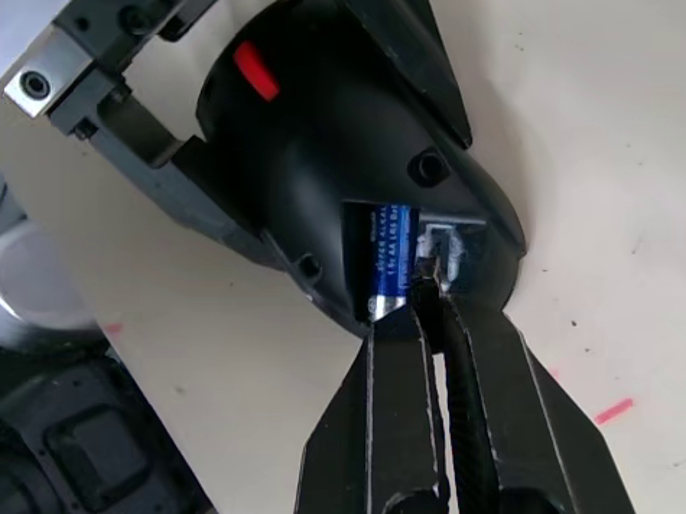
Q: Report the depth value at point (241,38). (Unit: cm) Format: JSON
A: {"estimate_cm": 16.2}
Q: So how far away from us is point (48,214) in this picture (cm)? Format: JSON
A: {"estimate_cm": 22.6}
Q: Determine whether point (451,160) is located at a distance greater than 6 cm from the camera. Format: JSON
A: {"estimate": true}
